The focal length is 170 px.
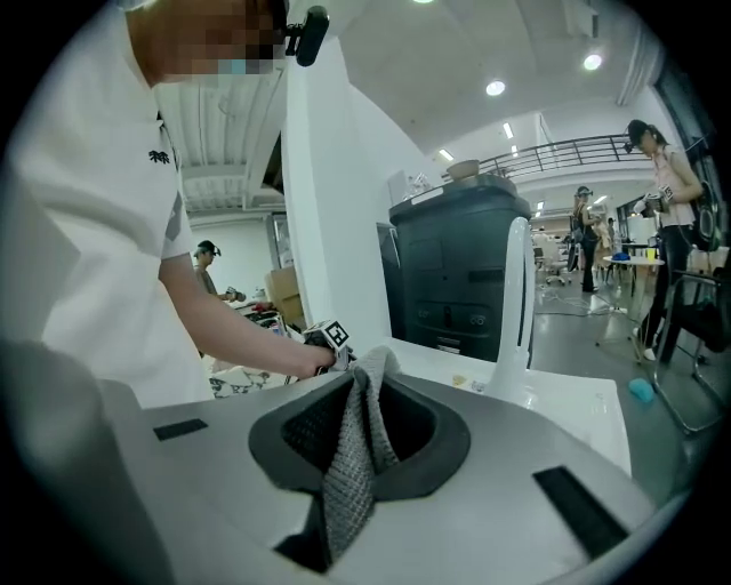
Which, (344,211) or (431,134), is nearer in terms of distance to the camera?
(344,211)

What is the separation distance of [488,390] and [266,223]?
9.179ft

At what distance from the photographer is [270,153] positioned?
1.653 metres

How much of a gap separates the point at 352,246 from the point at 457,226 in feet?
1.219

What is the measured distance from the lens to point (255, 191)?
7.881 feet

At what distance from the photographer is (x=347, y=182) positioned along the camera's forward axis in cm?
54.9

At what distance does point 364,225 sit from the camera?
0.602 m

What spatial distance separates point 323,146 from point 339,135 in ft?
0.346

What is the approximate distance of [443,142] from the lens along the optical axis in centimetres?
301.9

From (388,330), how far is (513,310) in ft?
1.942

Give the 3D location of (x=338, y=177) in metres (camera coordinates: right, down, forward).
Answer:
(-0.089, -0.383, 0.527)

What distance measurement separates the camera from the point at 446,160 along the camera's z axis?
3.274m

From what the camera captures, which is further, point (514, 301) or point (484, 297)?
point (484, 297)

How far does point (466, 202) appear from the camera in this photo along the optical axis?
0.488 metres

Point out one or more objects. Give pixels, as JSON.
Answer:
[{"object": "grey knitted cloth", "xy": [356, 457]}]

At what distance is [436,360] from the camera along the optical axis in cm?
47.0

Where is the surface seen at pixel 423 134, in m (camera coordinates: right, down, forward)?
(1.207, -3.213, 2.756)

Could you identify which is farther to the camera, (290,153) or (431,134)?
(431,134)
